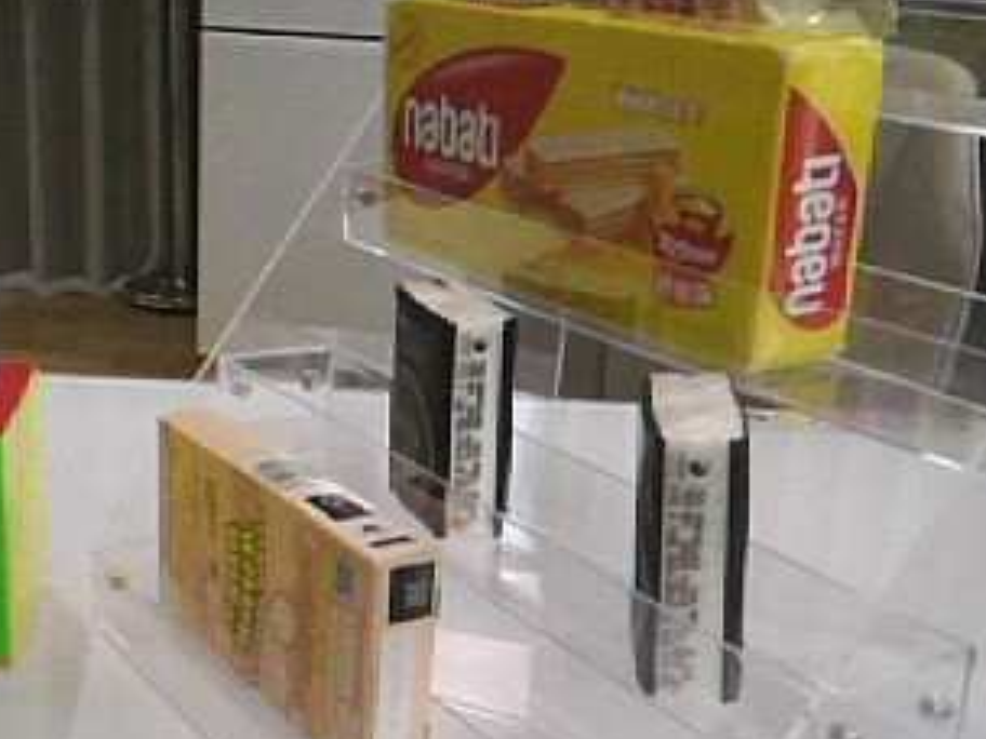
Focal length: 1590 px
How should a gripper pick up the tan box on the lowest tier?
Grip it gently across its narrow thickness and lift it straight up clear of the shelf's front lip.
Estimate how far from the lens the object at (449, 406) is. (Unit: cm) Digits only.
49.8
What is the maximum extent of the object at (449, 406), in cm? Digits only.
7.9
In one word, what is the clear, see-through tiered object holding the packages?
Shelf
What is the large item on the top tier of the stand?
a yellow Nabati wafer box
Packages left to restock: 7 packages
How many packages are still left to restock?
7 packages
